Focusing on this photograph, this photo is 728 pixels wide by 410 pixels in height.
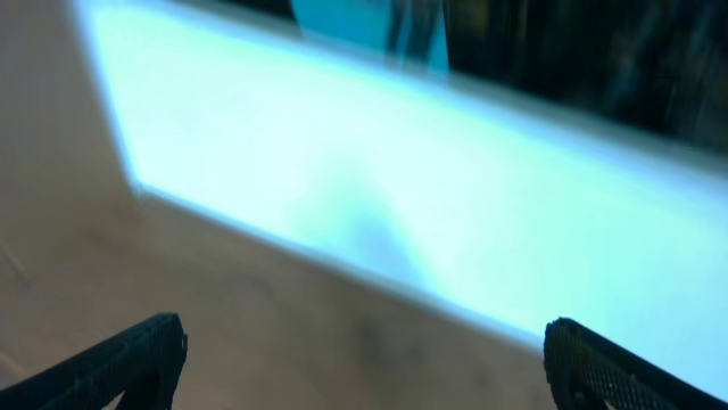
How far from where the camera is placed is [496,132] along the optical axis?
17.66 inches

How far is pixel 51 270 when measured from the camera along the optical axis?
1.941ft

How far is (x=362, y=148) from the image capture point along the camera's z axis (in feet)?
1.725

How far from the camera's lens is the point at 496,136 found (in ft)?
1.480

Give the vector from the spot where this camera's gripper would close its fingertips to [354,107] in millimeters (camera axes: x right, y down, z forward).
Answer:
(-16, -164, 397)

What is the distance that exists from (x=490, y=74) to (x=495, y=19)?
62 mm

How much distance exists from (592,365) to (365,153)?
0.469 m

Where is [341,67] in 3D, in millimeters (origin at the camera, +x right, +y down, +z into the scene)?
(-32, -176, 470)

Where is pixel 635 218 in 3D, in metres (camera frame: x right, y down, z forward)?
(0.336, 0.015, 0.458)

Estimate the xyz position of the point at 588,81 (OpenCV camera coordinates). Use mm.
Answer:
(259, -146, 429)

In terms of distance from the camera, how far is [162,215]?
0.708 meters

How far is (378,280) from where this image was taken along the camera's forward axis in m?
0.687

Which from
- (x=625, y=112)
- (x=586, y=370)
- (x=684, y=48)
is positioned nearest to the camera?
(x=586, y=370)

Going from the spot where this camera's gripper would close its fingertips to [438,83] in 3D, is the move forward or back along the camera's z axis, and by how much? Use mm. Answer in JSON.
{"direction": "forward", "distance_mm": 361}

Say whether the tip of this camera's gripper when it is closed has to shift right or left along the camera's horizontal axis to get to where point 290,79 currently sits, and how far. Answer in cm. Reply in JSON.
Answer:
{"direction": "left", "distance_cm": 10.3}

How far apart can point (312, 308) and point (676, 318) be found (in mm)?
554

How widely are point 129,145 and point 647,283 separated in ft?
2.930

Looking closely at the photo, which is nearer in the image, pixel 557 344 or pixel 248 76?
pixel 557 344

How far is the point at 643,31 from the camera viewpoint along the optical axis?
391mm

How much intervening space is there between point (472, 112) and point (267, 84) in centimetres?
28.2

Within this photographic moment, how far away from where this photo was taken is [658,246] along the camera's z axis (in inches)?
18.63

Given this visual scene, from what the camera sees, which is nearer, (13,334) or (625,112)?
(625,112)

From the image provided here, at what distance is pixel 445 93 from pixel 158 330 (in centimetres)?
42.7

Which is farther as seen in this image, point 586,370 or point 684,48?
point 684,48

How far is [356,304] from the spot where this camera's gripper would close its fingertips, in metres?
0.567

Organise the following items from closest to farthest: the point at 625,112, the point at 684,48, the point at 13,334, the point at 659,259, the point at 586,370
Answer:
1. the point at 586,370
2. the point at 684,48
3. the point at 625,112
4. the point at 659,259
5. the point at 13,334

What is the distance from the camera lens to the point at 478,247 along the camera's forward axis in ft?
1.861
